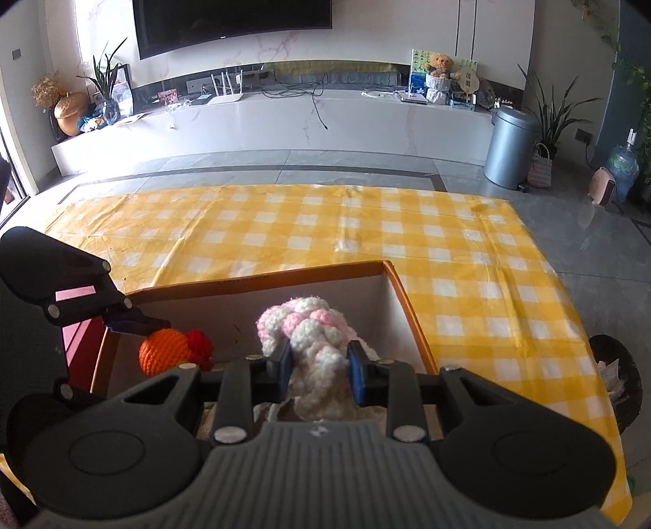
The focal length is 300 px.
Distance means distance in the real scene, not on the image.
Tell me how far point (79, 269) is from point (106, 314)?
0.04m

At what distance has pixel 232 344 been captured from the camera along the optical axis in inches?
9.59

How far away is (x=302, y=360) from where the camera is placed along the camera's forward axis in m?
0.12

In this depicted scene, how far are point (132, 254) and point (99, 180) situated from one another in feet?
5.56

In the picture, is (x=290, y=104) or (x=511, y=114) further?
(x=290, y=104)

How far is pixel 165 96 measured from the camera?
59.56 inches

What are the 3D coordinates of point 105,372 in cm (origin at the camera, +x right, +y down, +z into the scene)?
(-14.1, 6.4, 15.5)

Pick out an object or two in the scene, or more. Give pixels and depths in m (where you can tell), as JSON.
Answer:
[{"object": "black bin", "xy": [623, 374]}, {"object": "orange fruit", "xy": [162, 356], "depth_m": 0.180}, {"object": "red box", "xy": [75, 338], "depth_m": 0.160}, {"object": "pink-and-white crocheted toy", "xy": [309, 330], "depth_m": 0.121}, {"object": "yellow checked tablecloth", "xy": [365, 228], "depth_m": 0.412}]

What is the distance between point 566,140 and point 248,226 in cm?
215.8

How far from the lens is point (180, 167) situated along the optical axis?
4.829 feet

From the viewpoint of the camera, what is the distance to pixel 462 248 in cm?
38.2

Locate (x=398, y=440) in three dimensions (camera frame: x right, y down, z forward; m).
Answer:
(0.016, 0.035, 0.055)

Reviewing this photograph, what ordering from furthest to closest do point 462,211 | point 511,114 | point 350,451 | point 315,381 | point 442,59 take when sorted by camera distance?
point 442,59 > point 511,114 > point 462,211 > point 315,381 > point 350,451

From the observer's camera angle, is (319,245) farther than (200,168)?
No

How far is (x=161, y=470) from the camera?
4.2 cm

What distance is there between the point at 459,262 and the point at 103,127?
85.09 inches

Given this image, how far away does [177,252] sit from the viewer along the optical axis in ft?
1.26

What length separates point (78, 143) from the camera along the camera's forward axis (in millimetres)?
1470
